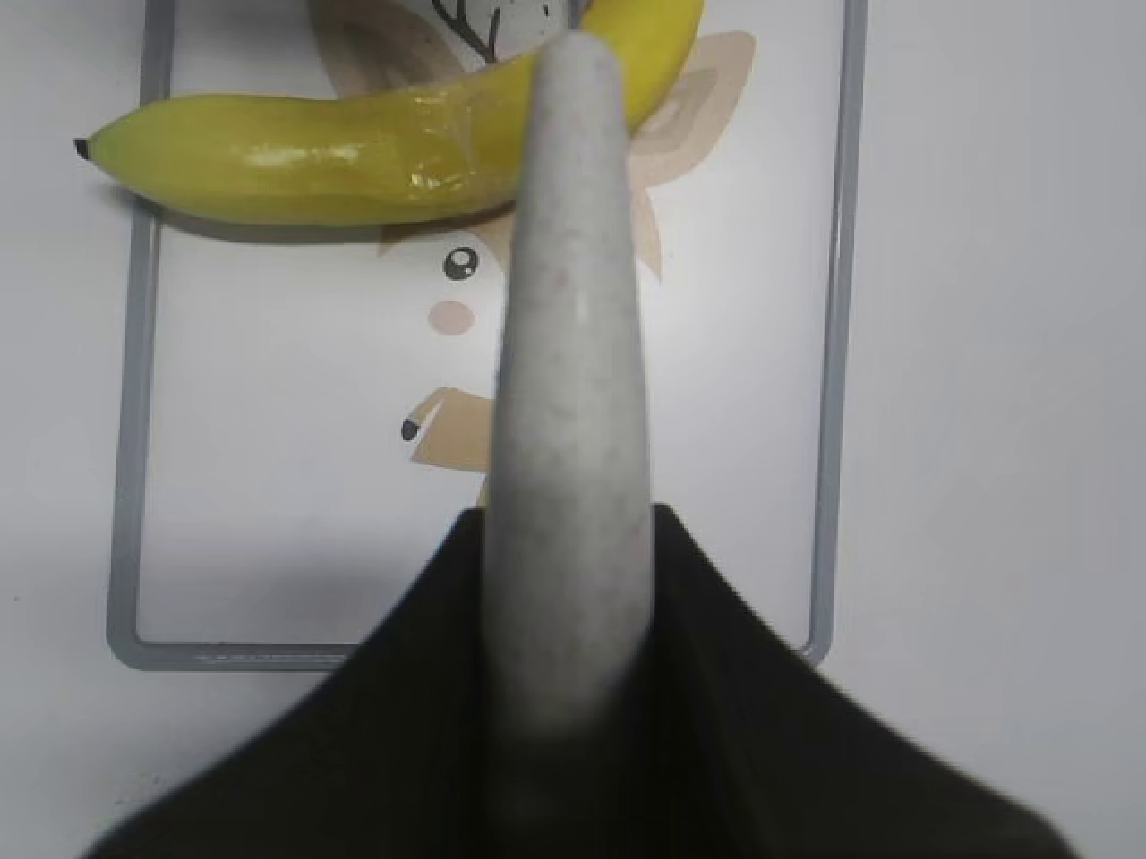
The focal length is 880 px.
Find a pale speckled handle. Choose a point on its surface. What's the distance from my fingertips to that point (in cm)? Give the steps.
Where the fingertips would meet: at (568, 580), depth ≈ 12.1 cm
Pale speckled handle: at (566, 586), depth ≈ 8.4 cm
Ahead = object depth - fingertip depth = 8.4 - 12.1 = -3.7 cm
Right of the fingertips ≈ 0.0 cm
Down from the fingertips ≈ -0.7 cm
Total distance = √(ahead² + right² + down²) = √((-3.7)² + 0.0² + (-0.7)²) = 3.8 cm
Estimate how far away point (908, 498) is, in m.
0.29
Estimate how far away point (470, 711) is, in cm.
8.5
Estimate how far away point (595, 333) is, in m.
0.09
